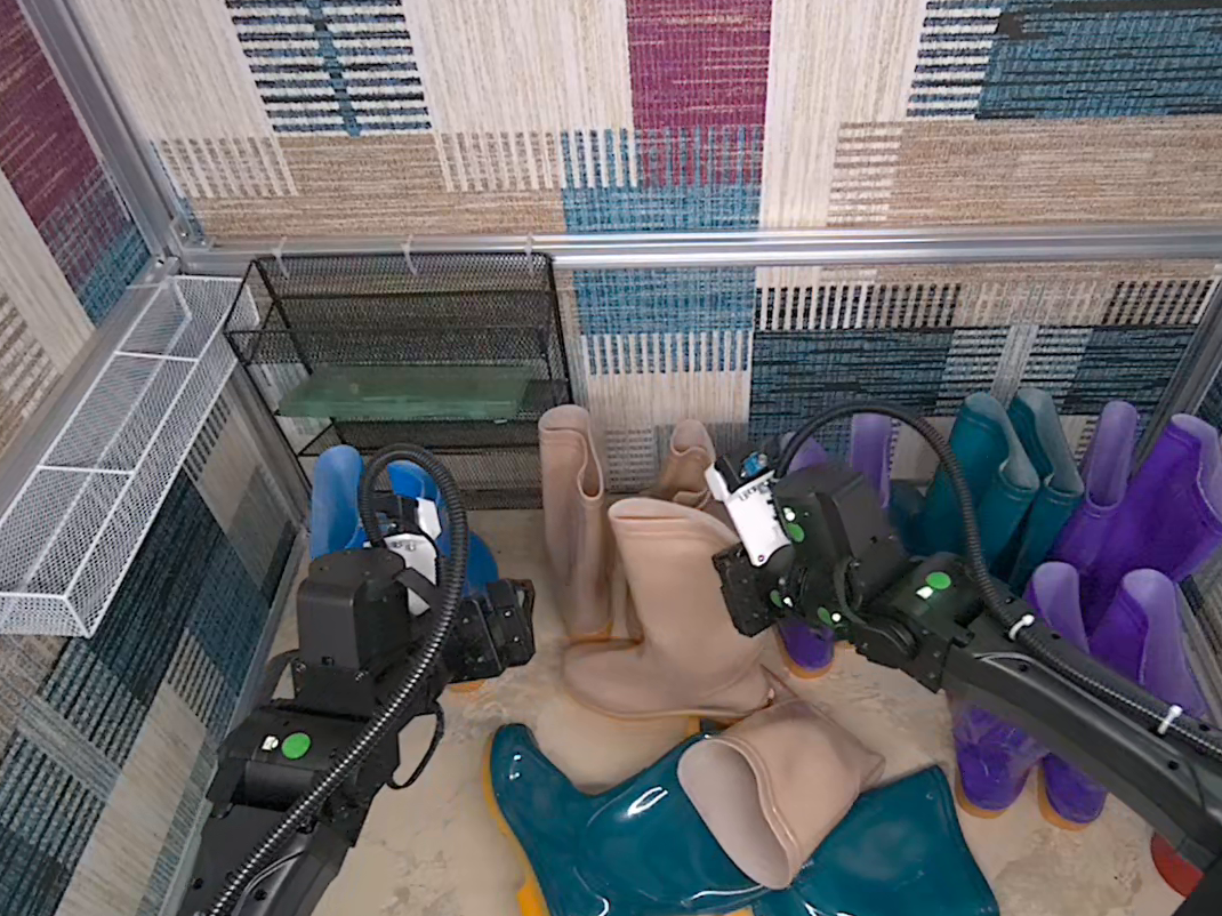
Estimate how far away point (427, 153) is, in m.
0.89
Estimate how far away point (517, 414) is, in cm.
96.3
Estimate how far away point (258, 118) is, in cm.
85.4
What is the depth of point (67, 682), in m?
0.79
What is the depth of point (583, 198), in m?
0.93
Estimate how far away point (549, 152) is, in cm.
88.9
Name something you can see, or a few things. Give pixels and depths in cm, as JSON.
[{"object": "green pad on shelf", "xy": [323, 392], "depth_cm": 99.7}, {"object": "white wire mesh basket", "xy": [51, 559], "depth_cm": 71.9}, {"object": "black wire shelf rack", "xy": [465, 363], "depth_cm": 111.2}]
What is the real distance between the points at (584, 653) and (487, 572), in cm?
25.1
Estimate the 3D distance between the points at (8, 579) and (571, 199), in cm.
63.0
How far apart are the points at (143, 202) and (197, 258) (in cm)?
7.1
